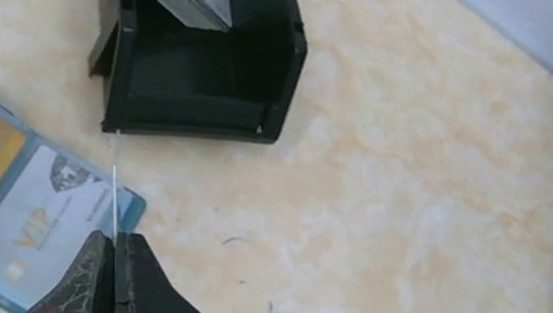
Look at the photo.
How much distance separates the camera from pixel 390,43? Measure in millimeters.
582
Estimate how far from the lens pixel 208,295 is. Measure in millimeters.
413
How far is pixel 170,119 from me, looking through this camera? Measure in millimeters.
408
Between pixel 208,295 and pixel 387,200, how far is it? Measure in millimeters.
166
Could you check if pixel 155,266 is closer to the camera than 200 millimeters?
yes
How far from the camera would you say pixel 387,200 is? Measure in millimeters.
513
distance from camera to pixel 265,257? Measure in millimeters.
443
